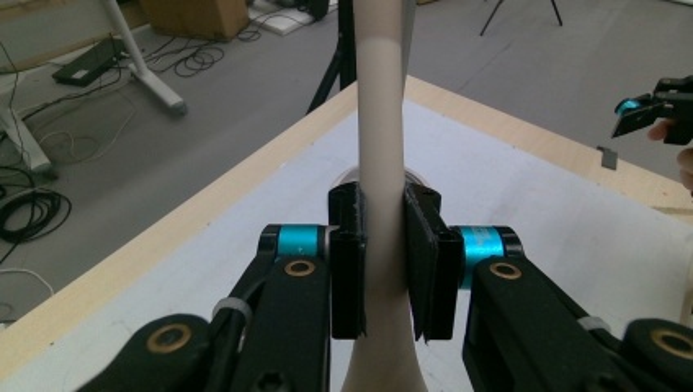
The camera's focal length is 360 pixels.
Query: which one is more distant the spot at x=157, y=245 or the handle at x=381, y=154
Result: The spot at x=157, y=245.
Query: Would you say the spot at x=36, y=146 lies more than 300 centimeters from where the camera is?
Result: No.
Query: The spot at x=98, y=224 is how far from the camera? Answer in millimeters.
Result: Roughly 1236 millimeters from the viewpoint.
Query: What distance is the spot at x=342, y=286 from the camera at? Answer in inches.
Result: 3.0 inches or so.
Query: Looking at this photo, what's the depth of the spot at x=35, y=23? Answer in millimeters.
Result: Somewhere near 1397 millimeters.
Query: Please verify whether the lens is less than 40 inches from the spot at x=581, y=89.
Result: No.
